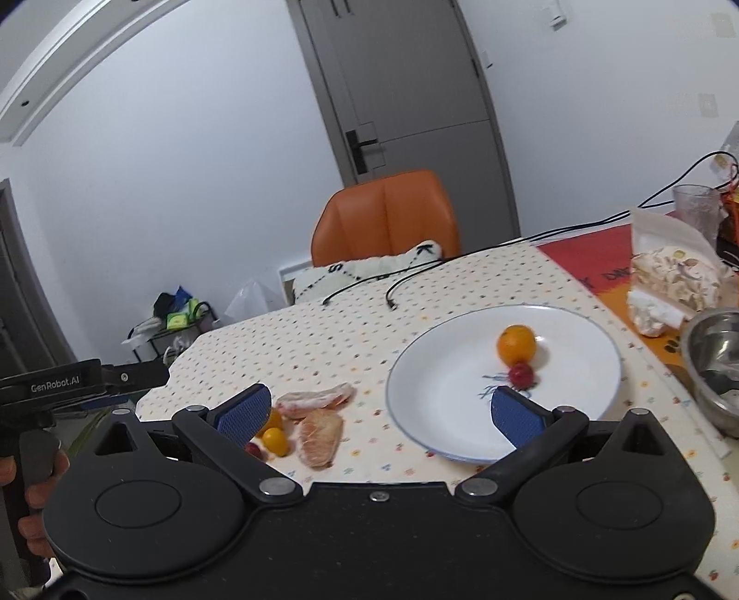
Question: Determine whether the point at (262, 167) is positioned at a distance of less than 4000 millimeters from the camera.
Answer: Yes

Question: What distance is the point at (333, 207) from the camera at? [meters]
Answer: 1.066 meters

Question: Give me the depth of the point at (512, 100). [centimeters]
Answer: 130.7 centimeters

